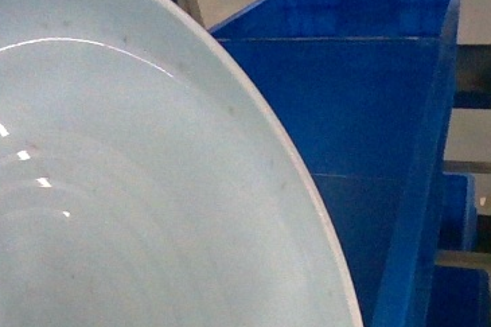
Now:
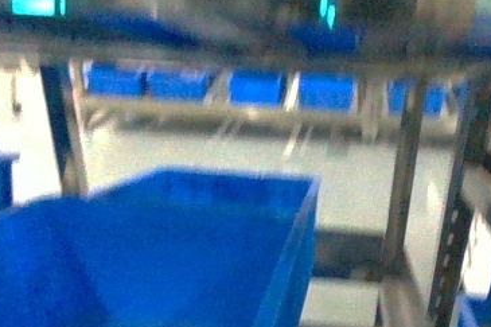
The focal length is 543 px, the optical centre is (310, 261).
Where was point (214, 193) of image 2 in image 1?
[337, 12]
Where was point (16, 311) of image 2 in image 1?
hidden
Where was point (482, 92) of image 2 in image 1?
out of view
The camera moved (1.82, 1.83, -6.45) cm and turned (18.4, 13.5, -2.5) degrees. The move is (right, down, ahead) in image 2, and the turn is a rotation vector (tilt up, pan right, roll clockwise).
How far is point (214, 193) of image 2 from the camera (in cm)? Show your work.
In image 1: (337, 12)
Lens distortion: small
Corrected for the turn = (337, 12) rotated by (-18.4, -13.5, 2.5) degrees = (217, 199)
Shift in y = 199 - 193 = 6 px, too small to triangulate
Depth: about 117.0 cm
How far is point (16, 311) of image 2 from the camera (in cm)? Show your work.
In image 1: hidden, so can't triangulate
Depth: about 61.6 cm
